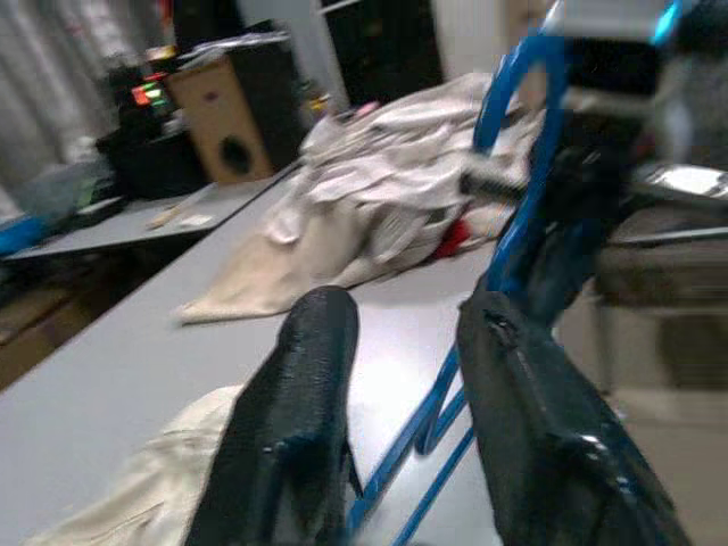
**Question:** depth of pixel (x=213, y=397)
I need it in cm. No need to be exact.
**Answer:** Depth: 38 cm.

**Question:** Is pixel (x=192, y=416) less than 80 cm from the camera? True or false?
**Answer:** true

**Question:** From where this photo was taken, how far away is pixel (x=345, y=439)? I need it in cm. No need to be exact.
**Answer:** Close to 6 cm.

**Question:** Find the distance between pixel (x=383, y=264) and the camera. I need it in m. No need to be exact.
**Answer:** Approximately 0.60 m.

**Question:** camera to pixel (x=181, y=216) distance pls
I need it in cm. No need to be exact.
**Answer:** Roughly 113 cm from the viewpoint.

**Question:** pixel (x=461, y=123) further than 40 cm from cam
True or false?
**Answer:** true

